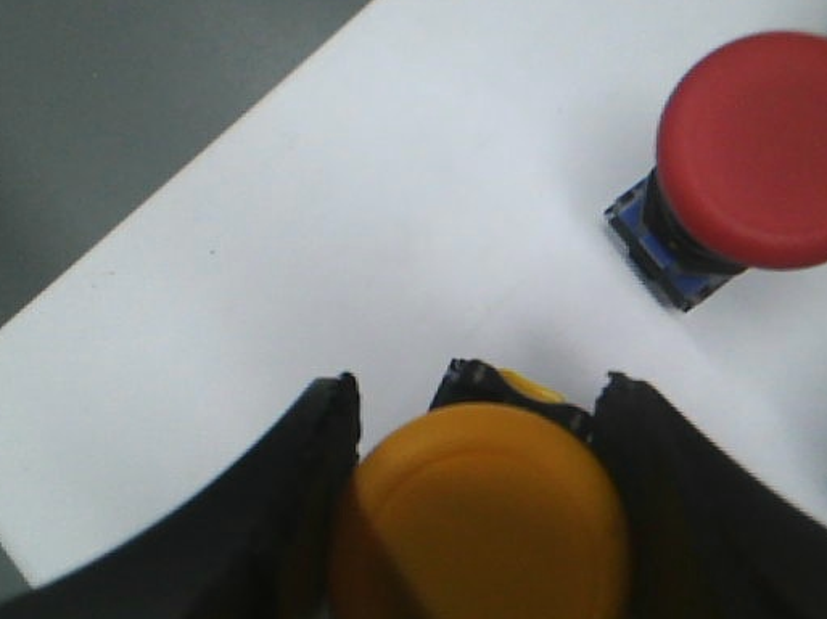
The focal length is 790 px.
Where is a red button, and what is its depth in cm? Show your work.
Pixel: (784, 134)
Opposite edges: (781, 32), (781, 267)
Size in the image = 267 - 32 = 235 px
Physical size ≈ 3.8 cm
Depth = focal length × physical size / size in the image = 790 × 3.8 / 235 = 12.8 cm
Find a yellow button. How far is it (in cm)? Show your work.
Pixel: (480, 537)
Opposite edges: (333, 538), (626, 538)
Size in the image = 626 - 333 = 293 px
Physical size ≈ 3.8 cm
Depth = focal length × physical size / size in the image = 790 × 3.8 / 293 = 10.2 cm
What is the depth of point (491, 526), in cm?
10.1
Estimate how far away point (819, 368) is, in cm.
19.2
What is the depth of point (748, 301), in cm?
19.5
